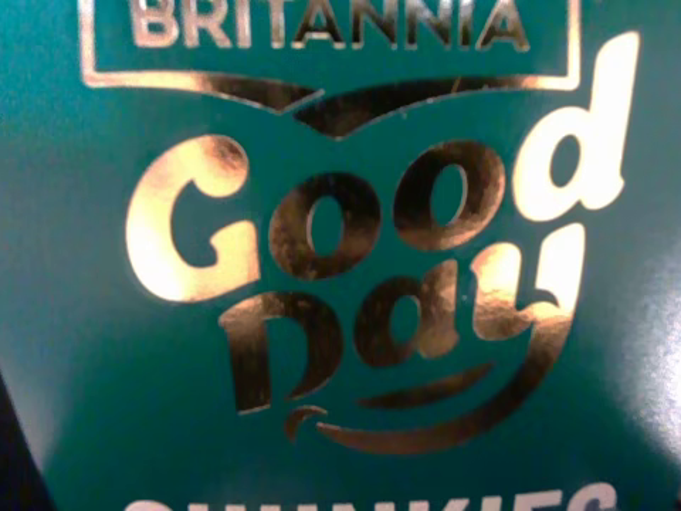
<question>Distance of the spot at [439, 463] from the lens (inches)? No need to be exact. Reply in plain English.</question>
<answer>From the viewpoint of this photo, the spot at [439, 463] is 2 inches away.</answer>
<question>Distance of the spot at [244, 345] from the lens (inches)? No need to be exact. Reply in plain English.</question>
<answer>From the viewpoint of this photo, the spot at [244, 345] is 2 inches away.</answer>
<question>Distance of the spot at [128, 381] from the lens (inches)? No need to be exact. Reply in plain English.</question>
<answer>From the viewpoint of this photo, the spot at [128, 381] is 2 inches away.</answer>
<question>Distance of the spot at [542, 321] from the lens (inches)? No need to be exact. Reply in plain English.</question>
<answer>From the viewpoint of this photo, the spot at [542, 321] is 2 inches away.</answer>
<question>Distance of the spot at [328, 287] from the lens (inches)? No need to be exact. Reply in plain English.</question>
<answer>From the viewpoint of this photo, the spot at [328, 287] is 2 inches away.</answer>
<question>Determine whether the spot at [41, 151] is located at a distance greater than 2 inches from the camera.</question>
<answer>No.</answer>
